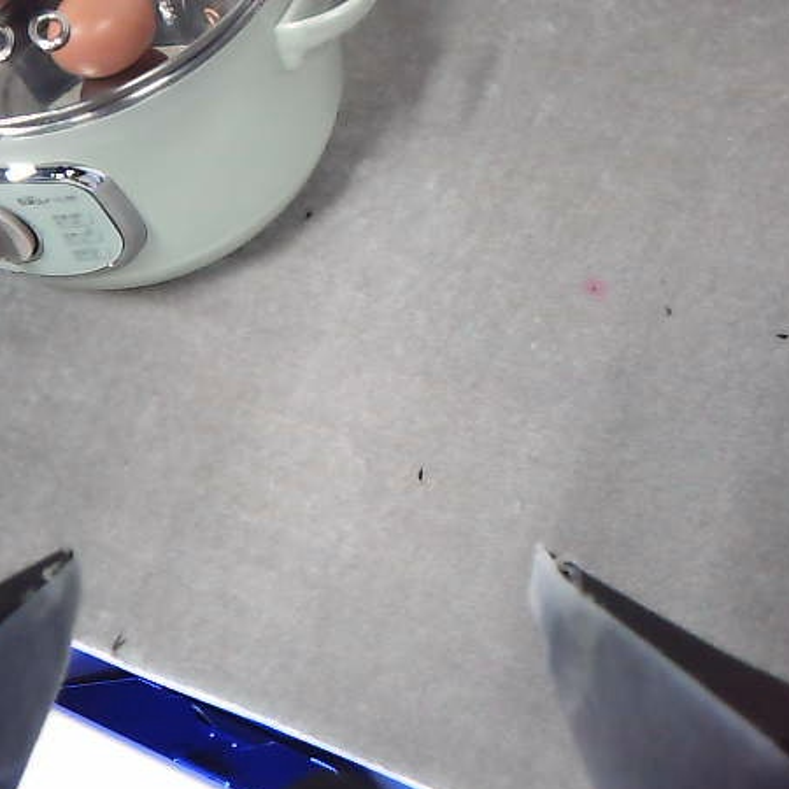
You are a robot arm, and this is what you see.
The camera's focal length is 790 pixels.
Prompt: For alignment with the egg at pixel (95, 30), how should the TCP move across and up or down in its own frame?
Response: 0.107 m left / 0.108 m up

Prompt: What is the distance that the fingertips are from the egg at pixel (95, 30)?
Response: About 0.343 m

